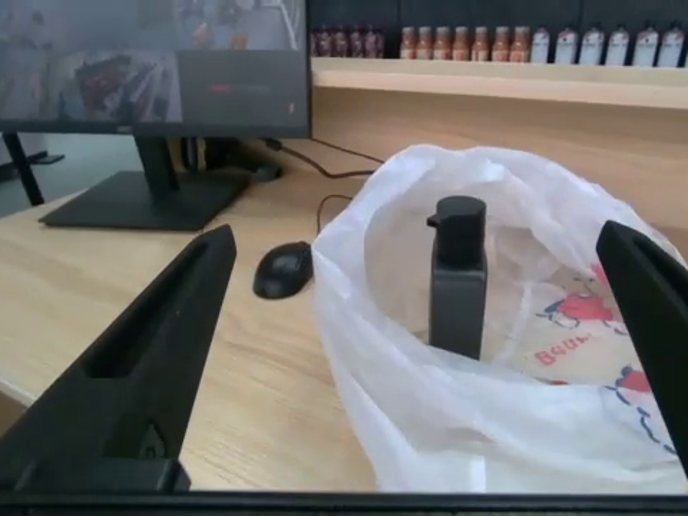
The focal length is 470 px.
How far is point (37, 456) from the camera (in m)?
0.061
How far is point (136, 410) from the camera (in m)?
0.072
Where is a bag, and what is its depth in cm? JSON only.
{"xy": [535, 420], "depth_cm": 26.6}
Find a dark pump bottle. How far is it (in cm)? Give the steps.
Pixel: (459, 221)
Edge pixels: (432, 278), (487, 277)
Apparent span = √((487 − 432)² + (278 − 277)²) = 55 px
Real span ≈ 3.4 cm
Distance = focal length × real span / apparent span = 470 × 3.4 / 55 = 29.1 cm
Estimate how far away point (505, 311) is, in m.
0.423
